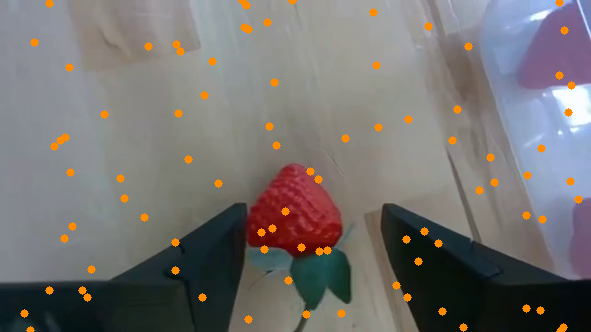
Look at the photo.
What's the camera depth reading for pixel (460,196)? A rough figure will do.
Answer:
From where the picture was taken, pixel (460,196) is about 0.13 m away.
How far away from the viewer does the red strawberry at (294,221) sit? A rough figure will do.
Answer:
The range from the camera to the red strawberry at (294,221) is 0.10 m.
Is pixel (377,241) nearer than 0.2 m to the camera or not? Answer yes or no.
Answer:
Yes
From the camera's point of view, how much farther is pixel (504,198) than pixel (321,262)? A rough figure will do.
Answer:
Relative to pixel (321,262), pixel (504,198) is further back by 0.03 m.
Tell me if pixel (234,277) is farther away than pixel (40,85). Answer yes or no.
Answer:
No
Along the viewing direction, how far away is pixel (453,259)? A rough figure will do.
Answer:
Pixel (453,259) sits 0.07 m from the camera.
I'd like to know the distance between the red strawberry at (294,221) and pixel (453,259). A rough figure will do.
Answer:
The red strawberry at (294,221) and pixel (453,259) are 0.05 m apart.
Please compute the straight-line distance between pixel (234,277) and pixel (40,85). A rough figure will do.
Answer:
A string stretched from pixel (234,277) to pixel (40,85) would measure 0.10 m.
